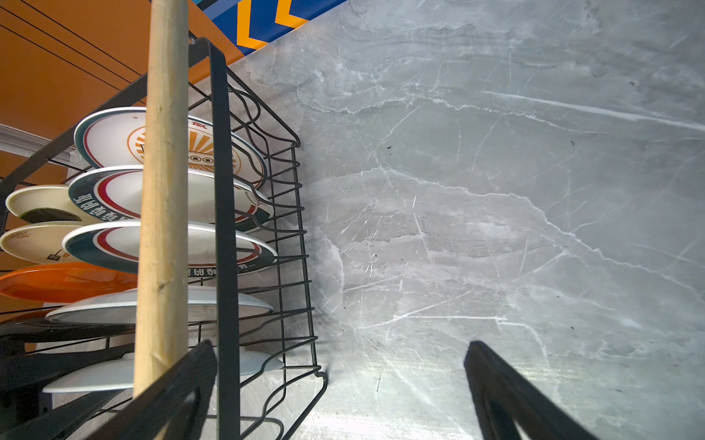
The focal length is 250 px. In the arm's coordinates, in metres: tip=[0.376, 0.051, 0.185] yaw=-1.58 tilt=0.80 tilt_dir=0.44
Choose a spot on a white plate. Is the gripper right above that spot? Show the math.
White plate: at (108, 135)
Where the gripper would land: (411, 304)
Error right in the picture: about -0.247 m
Error up in the picture: about 0.151 m
Picture right, in the arm's axes = (cos(yaw), sin(yaw)) = (cos(-1.58), sin(-1.58)) = (-0.009, -1.000)
Picture up, in the arm's axes = (-sin(yaw), cos(yaw)) = (1.000, -0.009)
Move = error right * picture right + error up * picture up = -0.247 * (-0.009, -1.000) + 0.151 * (1.000, -0.009) = (0.153, 0.246) m
New position = tip + move = (0.376, 0.051) + (0.153, 0.246) = (0.529, 0.297) m
Length of the move = sqrt(0.153^2 + 0.246^2) = 0.290 m
Lined up (within 0.02 m)? 0.290 >= 0.02, so no
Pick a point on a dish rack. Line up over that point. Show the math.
Dish rack: at (275, 405)
Where the gripper would land: (411, 304)
Error right in the picture: about -0.159 m
Error up in the picture: about -0.108 m
Picture right, in the arm's axes = (cos(yaw), sin(yaw)) = (cos(-1.58), sin(-1.58)) = (-0.009, -1.000)
Picture up, in the arm's axes = (-sin(yaw), cos(yaw)) = (1.000, -0.009)
Move = error right * picture right + error up * picture up = -0.159 * (-0.009, -1.000) + (-0.108) * (1.000, -0.009) = (-0.107, 0.160) m
New position = tip + move = (0.376, 0.051) + (-0.107, 0.160) = (0.269, 0.211) m
Length of the move = sqrt((-0.107)^2 + 0.160^2) = 0.192 m
Lined up before moving (within 0.02 m)? 0.192 >= 0.02, so no
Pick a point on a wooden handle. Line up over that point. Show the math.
Wooden handle: at (162, 295)
Where the gripper would land: (411, 304)
Error right in the picture: about -0.069 m
Error up in the picture: about 0.020 m
Picture right, in the arm's axes = (cos(yaw), sin(yaw)) = (cos(-1.58), sin(-1.58)) = (-0.009, -1.000)
Picture up, in the arm's axes = (-sin(yaw), cos(yaw)) = (1.000, -0.009)
Move = error right * picture right + error up * picture up = -0.069 * (-0.009, -1.000) + 0.020 * (1.000, -0.009) = (0.021, 0.069) m
New position = tip + move = (0.376, 0.051) + (0.021, 0.069) = (0.397, 0.120) m
Length of the move = sqrt(0.021^2 + 0.069^2) = 0.072 m
Lined up before moving (within 0.02 m)? 0.072 >= 0.02, so no
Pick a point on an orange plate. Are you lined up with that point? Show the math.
Orange plate: at (72, 286)
Where the gripper would land: (411, 304)
Error right in the picture: about -0.439 m
Error up in the picture: about 0.015 m
Picture right, in the arm's axes = (cos(yaw), sin(yaw)) = (cos(-1.58), sin(-1.58)) = (-0.009, -1.000)
Picture up, in the arm's axes = (-sin(yaw), cos(yaw)) = (1.000, -0.009)
Move = error right * picture right + error up * picture up = -0.439 * (-0.009, -1.000) + 0.015 * (1.000, -0.009) = (0.019, 0.439) m
New position = tip + move = (0.376, 0.051) + (0.019, 0.439) = (0.395, 0.490) m
Length of the move = sqrt(0.019^2 + 0.439^2) = 0.439 m
Lined up (within 0.02 m)? 0.439 >= 0.02, so no
